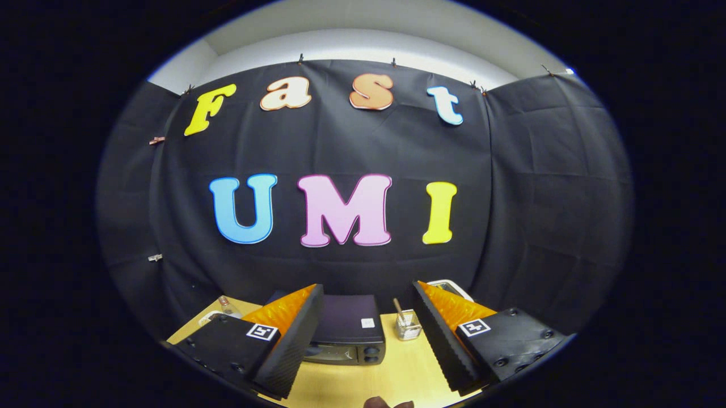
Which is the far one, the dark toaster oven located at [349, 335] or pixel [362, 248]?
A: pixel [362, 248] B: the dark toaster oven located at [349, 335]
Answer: A
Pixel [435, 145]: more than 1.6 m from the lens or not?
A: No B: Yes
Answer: A
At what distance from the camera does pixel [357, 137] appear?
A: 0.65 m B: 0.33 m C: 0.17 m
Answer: A
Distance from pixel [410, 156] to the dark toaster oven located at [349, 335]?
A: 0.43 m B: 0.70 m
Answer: B
